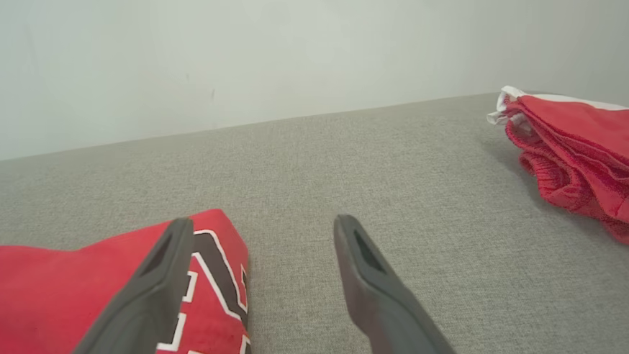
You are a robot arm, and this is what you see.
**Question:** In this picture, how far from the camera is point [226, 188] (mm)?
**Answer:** 303 millimeters

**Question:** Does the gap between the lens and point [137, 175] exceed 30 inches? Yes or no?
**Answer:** no

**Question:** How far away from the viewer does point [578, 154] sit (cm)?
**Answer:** 24.3 centimeters

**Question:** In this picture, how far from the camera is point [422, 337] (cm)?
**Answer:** 6.8 centimeters

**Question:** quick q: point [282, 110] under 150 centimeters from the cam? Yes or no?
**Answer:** yes

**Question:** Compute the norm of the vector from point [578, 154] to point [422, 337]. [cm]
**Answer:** 23.3 centimeters

